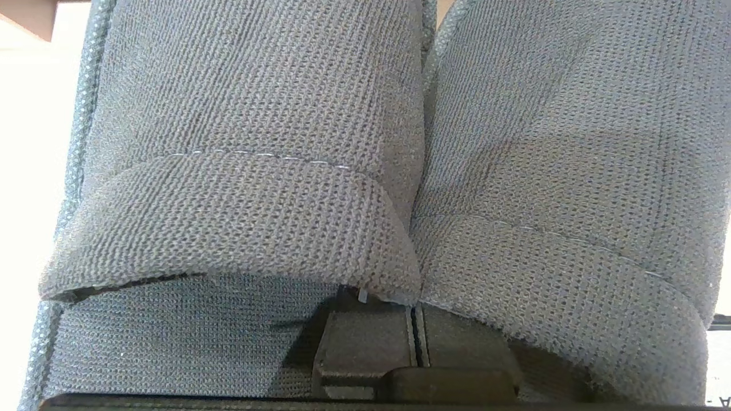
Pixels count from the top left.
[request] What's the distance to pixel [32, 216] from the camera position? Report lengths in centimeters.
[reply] Approx. 66.3 centimeters.
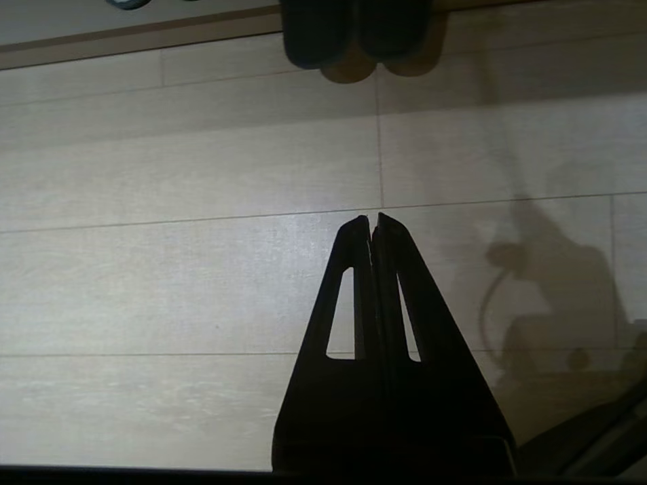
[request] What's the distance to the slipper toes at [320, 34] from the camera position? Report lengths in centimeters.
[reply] Approx. 51.1 centimeters.
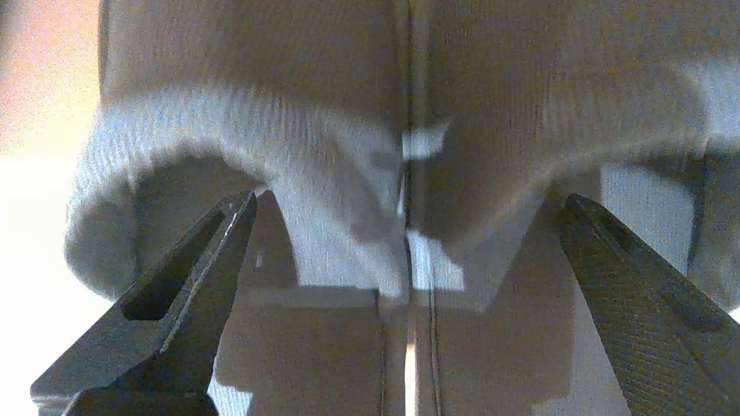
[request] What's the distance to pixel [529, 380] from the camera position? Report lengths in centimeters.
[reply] Approx. 12.1 centimeters.
